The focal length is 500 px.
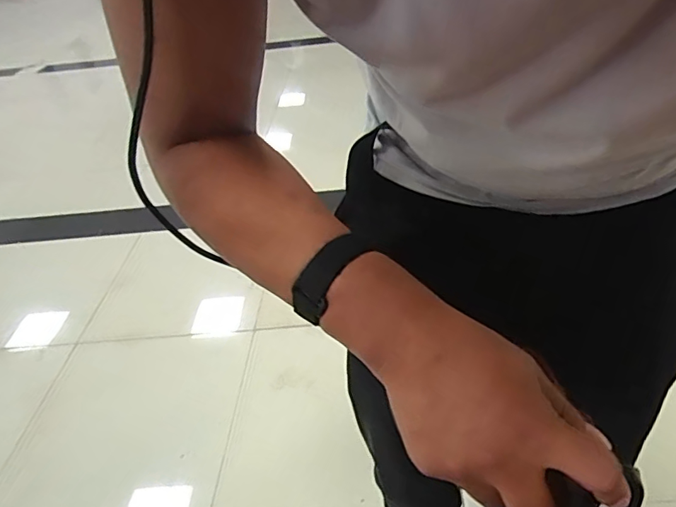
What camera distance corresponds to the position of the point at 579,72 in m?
0.254

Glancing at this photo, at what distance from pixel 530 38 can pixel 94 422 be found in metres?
1.715

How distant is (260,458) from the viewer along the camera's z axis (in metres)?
1.294

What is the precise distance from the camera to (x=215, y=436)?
1.393 metres

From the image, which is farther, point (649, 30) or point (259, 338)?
point (259, 338)

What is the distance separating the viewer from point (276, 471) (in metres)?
1.265

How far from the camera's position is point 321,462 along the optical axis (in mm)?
1269

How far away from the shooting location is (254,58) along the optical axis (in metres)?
0.341

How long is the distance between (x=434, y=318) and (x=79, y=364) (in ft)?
5.369

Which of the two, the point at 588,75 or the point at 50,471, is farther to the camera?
the point at 50,471

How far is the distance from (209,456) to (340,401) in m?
0.373

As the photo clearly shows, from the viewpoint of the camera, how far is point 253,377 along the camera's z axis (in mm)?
1503

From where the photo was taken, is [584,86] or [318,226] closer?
[584,86]

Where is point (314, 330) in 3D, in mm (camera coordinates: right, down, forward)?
(-65, 235, 1557)

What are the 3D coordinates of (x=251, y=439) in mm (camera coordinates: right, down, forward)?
(-217, 478, 1340)

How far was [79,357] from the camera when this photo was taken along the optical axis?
5.513ft

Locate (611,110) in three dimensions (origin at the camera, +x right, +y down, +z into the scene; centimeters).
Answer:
(15.0, -7.8, 26.0)

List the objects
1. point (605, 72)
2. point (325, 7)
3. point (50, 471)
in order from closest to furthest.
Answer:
point (605, 72), point (325, 7), point (50, 471)

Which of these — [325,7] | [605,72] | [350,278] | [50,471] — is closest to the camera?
[605,72]

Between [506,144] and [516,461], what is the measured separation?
0.204 m

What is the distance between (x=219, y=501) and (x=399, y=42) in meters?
1.217

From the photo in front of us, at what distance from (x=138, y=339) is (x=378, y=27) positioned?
173.1 centimetres

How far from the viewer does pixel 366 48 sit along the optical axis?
0.303 m
